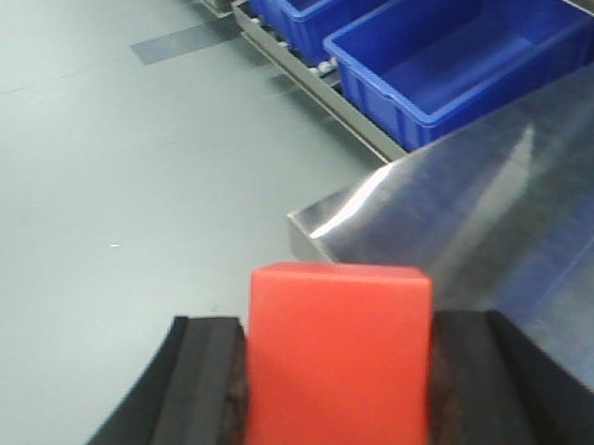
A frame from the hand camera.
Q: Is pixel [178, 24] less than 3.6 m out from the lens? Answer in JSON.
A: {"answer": true}
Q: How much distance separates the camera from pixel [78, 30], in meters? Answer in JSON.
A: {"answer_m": 1.920}
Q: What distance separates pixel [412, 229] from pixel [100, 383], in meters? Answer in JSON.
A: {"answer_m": 0.918}
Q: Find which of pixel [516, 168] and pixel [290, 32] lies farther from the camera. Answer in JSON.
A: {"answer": "pixel [290, 32]"}
